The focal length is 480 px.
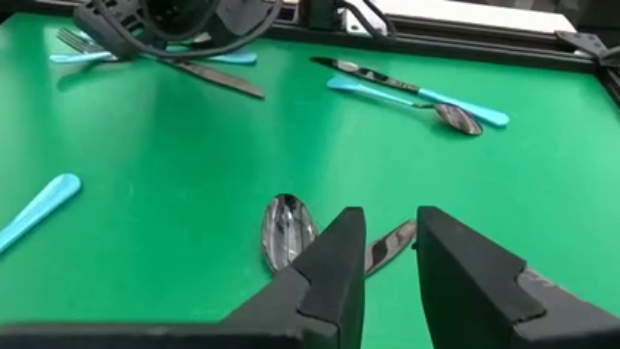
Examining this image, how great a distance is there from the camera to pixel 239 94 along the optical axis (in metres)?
0.486

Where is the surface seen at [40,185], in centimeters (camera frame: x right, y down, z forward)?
(-20.7, 0.8, 38.0)

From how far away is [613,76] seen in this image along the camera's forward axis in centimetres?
53.4

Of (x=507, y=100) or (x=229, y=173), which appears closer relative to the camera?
(x=229, y=173)

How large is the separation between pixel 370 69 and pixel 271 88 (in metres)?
0.116

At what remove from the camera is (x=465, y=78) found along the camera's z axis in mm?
540

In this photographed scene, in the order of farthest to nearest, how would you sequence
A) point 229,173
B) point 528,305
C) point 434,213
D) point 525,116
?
point 525,116
point 229,173
point 434,213
point 528,305

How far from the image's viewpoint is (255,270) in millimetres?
337

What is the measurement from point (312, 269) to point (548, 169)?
42.5cm

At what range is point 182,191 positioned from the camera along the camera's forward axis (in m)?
0.386

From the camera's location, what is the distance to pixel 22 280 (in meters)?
0.321

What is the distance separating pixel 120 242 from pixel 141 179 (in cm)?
6.3

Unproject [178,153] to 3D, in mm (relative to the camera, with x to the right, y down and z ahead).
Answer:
(-113, -19, 417)

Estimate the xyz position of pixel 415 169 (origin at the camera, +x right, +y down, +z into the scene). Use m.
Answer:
(0.096, -0.005, 0.422)

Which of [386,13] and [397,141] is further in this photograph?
[386,13]

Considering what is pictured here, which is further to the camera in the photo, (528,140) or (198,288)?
(528,140)

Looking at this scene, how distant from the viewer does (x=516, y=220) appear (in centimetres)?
38.4

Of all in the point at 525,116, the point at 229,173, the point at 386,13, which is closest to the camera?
the point at 229,173

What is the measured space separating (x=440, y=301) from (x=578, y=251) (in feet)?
1.109

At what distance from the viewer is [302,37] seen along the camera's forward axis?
57.2 centimetres

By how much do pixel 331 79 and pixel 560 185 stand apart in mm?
254

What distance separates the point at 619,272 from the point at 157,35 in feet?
1.358

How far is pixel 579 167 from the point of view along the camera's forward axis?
437 millimetres
